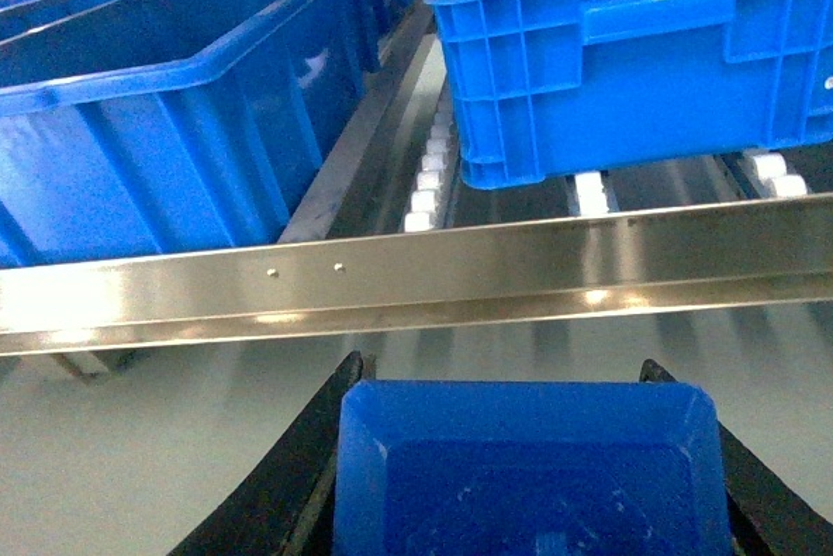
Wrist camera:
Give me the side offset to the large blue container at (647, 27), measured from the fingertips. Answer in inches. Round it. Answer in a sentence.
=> To line the gripper up with the large blue container at (647, 27), it needs to move 5 in right.
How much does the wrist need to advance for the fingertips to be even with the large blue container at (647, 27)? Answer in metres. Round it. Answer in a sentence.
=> The axial distance from the jaws to the large blue container at (647, 27) is 0.33 m.
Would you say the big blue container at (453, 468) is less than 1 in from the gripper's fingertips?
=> No.
